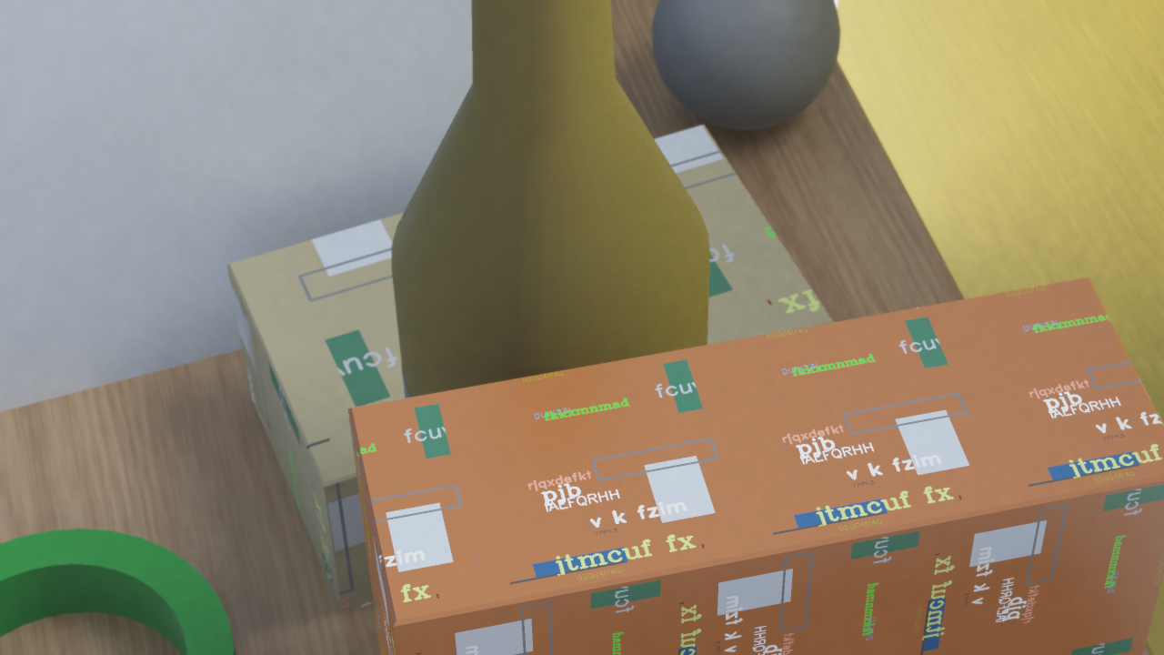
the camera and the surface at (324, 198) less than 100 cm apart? yes
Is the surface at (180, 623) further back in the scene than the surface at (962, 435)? yes
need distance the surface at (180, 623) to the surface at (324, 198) roughly 14.9 cm
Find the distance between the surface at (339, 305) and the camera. roughly 74.6 cm
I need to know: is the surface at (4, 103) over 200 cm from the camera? no
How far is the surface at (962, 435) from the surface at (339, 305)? roughly 28.0 cm
